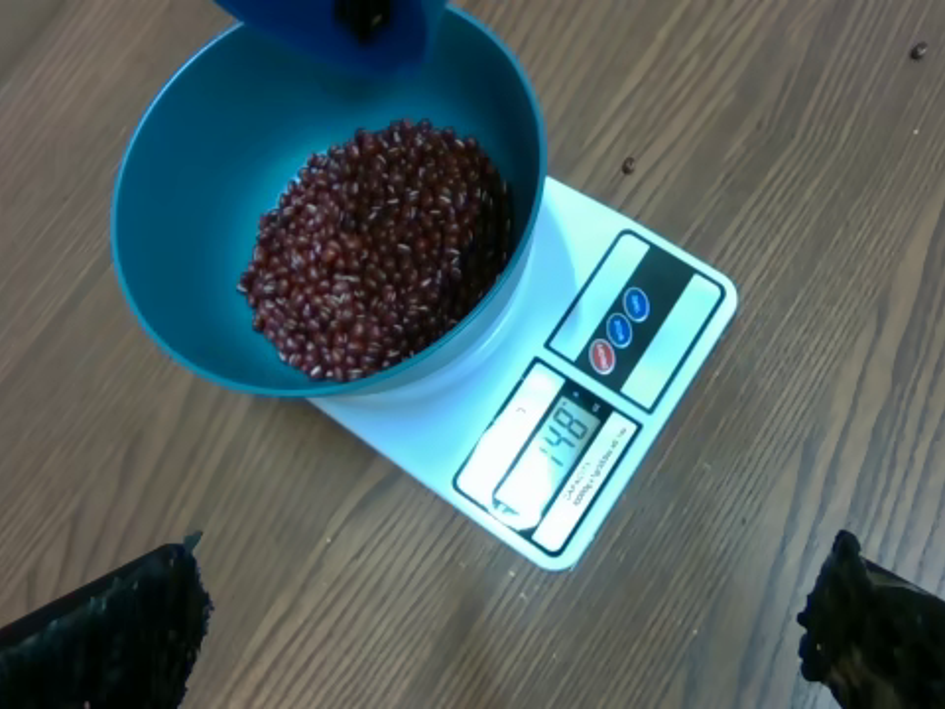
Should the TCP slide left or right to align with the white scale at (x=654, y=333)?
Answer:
right
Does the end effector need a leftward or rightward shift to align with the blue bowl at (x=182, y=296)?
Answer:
left
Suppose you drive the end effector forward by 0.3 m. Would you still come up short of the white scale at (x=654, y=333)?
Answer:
no
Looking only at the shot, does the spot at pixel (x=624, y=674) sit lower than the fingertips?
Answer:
yes
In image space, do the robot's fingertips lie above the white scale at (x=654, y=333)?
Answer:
no
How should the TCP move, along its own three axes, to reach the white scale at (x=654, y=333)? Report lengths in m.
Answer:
0.061 right, 0.044 down, 0.189 forward
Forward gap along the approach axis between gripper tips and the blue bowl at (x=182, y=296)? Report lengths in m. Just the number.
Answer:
0.168
